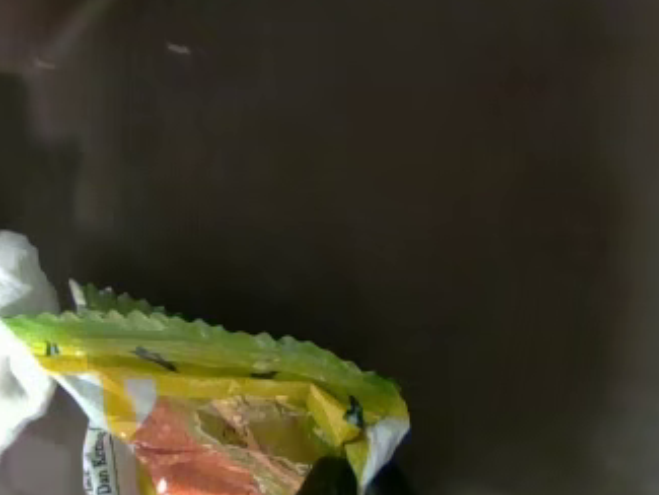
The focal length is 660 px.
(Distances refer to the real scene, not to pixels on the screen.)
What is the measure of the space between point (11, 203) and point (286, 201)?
1.97 inches

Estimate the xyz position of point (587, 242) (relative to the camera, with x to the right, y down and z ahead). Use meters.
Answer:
(0.033, -0.001, 0.082)

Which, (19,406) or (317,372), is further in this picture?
(19,406)

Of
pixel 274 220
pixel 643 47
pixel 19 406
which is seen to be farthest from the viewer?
pixel 19 406

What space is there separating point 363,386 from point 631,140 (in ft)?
0.153

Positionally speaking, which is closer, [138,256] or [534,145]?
[534,145]

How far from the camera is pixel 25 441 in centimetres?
12.5

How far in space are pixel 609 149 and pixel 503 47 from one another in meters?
0.018

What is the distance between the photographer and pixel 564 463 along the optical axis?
89mm

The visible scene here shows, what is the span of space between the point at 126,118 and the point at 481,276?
0.189ft

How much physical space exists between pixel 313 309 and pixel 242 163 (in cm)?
2.4

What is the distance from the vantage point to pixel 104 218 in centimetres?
10.6

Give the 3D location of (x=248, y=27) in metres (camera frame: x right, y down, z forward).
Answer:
(-0.011, -0.030, 0.092)

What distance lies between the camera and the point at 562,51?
0.261 feet

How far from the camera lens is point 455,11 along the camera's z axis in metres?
0.083

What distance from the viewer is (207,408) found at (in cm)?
9.3

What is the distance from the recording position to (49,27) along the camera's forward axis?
10.2cm

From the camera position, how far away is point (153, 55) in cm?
9.7

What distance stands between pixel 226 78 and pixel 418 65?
0.091 feet

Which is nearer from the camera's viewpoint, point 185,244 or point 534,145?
point 534,145

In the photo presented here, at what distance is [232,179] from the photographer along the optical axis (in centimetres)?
9.8

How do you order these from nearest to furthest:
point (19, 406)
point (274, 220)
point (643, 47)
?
point (643, 47), point (274, 220), point (19, 406)

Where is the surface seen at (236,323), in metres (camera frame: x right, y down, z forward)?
(-0.014, 0.012, 0.102)
